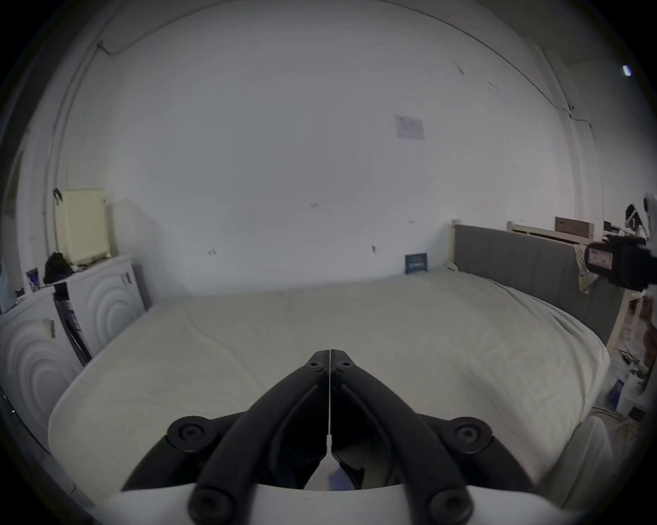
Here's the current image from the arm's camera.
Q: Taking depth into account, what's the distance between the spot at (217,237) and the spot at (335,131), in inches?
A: 36.8 in
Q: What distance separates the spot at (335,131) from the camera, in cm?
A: 100.9 cm
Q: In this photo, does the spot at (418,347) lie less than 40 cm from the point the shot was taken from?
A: no
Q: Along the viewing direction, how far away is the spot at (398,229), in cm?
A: 120.3 cm
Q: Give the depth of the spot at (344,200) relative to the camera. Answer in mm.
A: 1115 mm
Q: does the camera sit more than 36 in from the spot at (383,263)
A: yes
